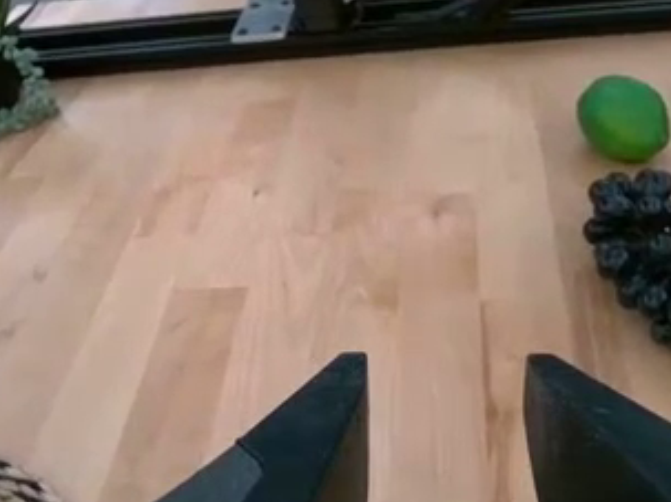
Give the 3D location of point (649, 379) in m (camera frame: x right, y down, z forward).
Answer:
(0.158, 0.065, 0.349)

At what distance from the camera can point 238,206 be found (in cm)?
50.9

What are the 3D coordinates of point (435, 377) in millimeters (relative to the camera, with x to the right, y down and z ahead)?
(52, 66, 373)

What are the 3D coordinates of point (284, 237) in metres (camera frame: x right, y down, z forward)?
(-0.033, -0.008, 0.477)

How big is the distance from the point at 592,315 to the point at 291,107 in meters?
0.32

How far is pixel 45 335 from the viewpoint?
445mm

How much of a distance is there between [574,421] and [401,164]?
0.45 meters

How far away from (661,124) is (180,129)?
1.206 feet

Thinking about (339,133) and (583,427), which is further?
(339,133)

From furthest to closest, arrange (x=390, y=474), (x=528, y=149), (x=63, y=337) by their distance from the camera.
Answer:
(x=528, y=149) > (x=63, y=337) > (x=390, y=474)

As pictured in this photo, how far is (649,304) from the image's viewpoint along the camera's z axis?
34.5 centimetres

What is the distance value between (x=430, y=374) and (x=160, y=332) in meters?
0.16

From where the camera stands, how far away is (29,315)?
460mm

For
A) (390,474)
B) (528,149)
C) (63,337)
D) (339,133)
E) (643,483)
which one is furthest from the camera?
(339,133)

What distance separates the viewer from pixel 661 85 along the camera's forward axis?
542mm

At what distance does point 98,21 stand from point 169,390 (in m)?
0.51

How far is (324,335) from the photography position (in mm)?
407

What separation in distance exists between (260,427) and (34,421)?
360mm

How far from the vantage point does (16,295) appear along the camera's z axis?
1.566 feet

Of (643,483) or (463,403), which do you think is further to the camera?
(463,403)

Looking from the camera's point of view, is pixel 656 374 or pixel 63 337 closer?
pixel 656 374

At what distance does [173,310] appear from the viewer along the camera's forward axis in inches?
17.44

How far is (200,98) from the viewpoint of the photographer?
25.00 inches
